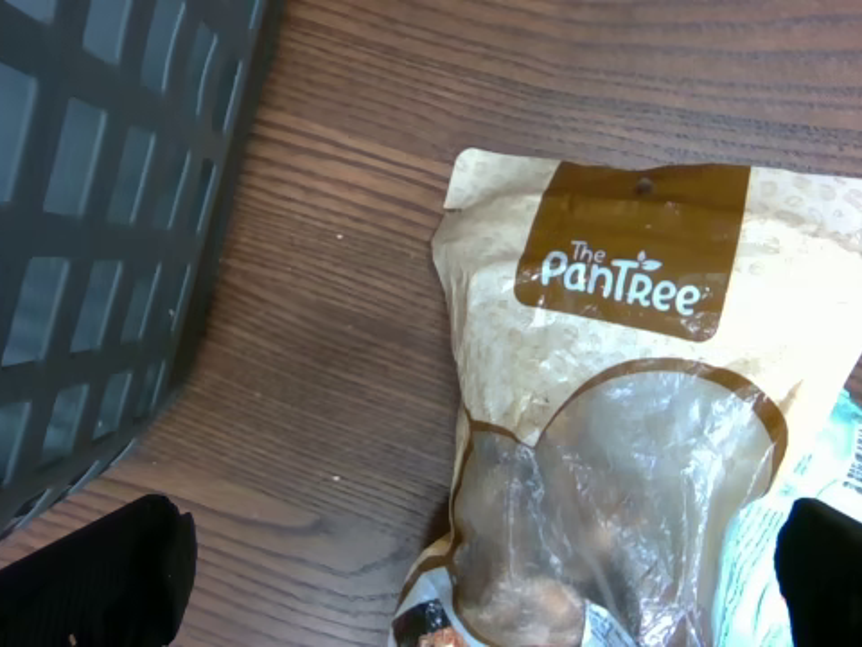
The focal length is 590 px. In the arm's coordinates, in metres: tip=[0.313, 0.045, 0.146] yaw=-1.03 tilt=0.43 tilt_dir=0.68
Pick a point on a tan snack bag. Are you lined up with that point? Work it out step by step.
Tan snack bag: pixel (665, 290)
Spot straight below the gripper: (484, 411)
Offset right in the image ~ 0.060 m
Offset up in the image ~ 0.043 m
Image right, in the arm's axes = (cos(yaw), sin(yaw)) = (cos(-1.03), sin(-1.03)) = (0.515, -0.857)
Image up, in the arm's axes = (-sin(yaw), cos(yaw)) = (0.857, 0.515)
Move = offset right * image right + offset up * image up = 0.060 * (0.515, -0.857) + 0.043 * (0.857, 0.515) = (0.068, -0.029) m
Goal = tip + move = (0.313, 0.045) + (0.068, -0.029) = (0.381, 0.016) m
Distance to move = sqrt(0.068**2 + (-0.029)**2) = 0.074 m
Lined up (within 0.02 m)? 0.074 >= 0.02, so no
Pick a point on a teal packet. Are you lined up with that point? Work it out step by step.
Teal packet: pixel (855, 469)
Spot straight below the gripper: (484, 411)
Offset right in the image ~ 0.138 m
Offset up in the image ~ -0.022 m
Image right, in the arm's axes = (cos(yaw), sin(yaw)) = (cos(-1.03), sin(-1.03)) = (0.515, -0.857)
Image up, in the arm's axes = (-sin(yaw), cos(yaw)) = (0.857, 0.515)
Move = offset right * image right + offset up * image up = 0.138 * (0.515, -0.857) + (-0.022) * (0.857, 0.515) = (0.052, -0.130) m
Goal = tip + move = (0.313, 0.045) + (0.052, -0.130) = (0.365, -0.085) m
Distance to move = sqrt(0.052**2 + (-0.130)**2) = 0.140 m
Lined up (within 0.02 m)? 0.140 >= 0.02, so no
